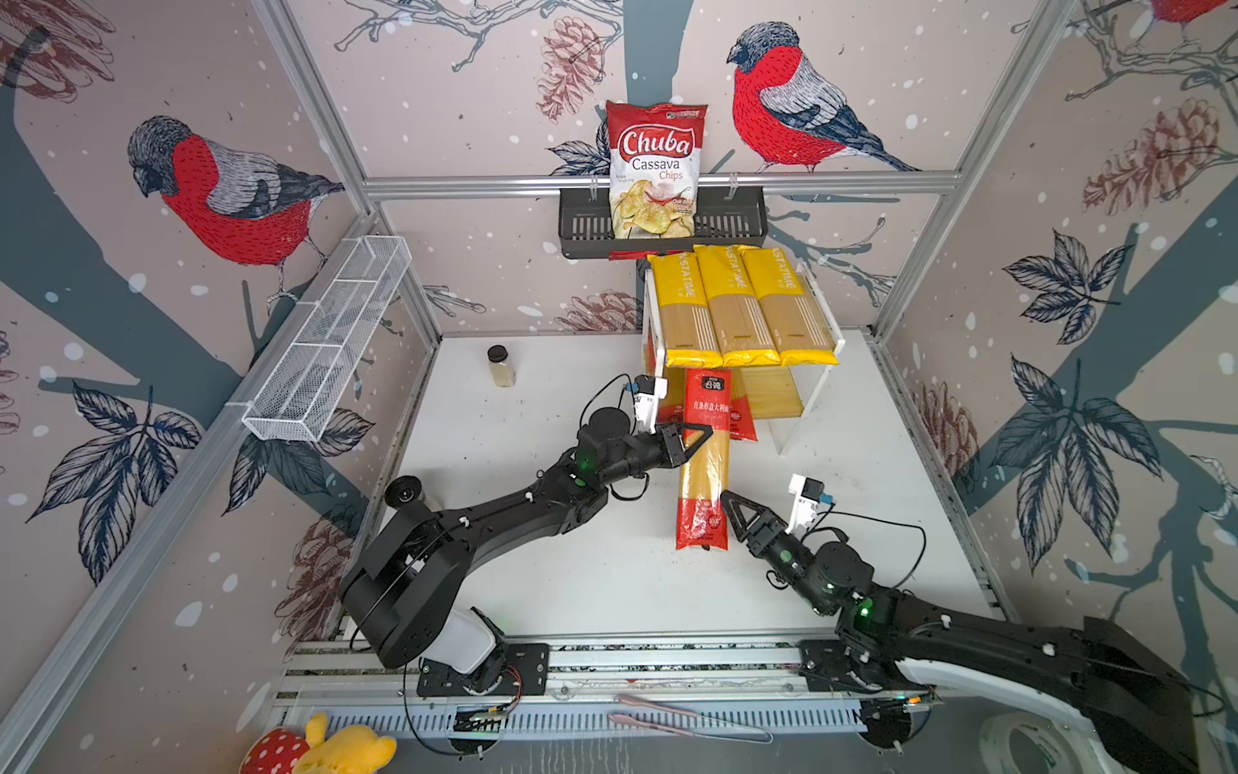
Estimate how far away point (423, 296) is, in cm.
117.9
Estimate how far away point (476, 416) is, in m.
1.073
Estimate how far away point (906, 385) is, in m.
1.174
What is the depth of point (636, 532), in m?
0.877
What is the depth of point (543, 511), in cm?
56.9
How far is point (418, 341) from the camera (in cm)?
124.5
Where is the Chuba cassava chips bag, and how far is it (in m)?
(647, 204), 0.890 m
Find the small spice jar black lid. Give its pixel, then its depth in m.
(503, 373), 1.089 m
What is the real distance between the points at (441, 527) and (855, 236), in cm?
103.7
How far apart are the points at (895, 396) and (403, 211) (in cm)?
119.7
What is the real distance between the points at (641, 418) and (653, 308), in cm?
18.6
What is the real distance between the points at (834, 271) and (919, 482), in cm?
51.7
